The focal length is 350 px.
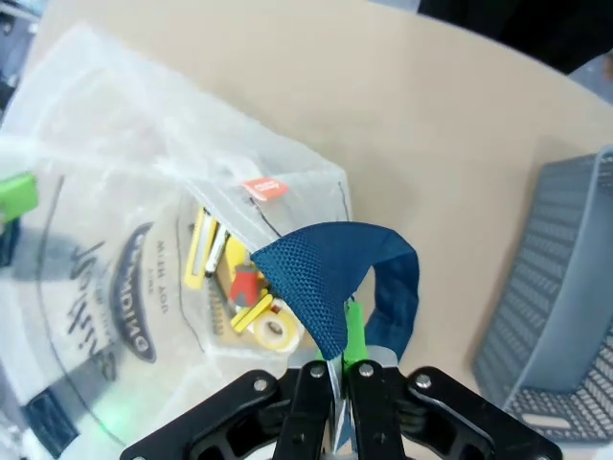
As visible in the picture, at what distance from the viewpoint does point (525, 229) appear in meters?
0.343

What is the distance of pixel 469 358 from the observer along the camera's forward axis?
1.237 feet

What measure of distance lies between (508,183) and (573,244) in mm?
141

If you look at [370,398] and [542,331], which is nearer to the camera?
[370,398]

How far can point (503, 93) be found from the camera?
1.107 ft

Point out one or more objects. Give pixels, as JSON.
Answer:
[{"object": "blue strap", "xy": [335, 273]}]

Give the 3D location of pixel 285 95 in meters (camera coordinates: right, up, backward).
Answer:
(-0.019, 0.176, -0.401)

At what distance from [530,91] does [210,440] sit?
1.482 ft

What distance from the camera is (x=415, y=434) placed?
0.093 m

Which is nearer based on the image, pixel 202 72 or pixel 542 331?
pixel 542 331

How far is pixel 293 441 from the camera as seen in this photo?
0.073m

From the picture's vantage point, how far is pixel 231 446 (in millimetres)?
84

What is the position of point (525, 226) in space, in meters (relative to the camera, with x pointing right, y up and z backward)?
(0.258, 0.016, -0.345)

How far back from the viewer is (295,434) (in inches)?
2.94

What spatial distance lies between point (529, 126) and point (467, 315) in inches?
9.36

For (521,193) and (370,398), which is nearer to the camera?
(370,398)

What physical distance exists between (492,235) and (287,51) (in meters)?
0.332

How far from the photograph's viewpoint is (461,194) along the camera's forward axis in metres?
0.364
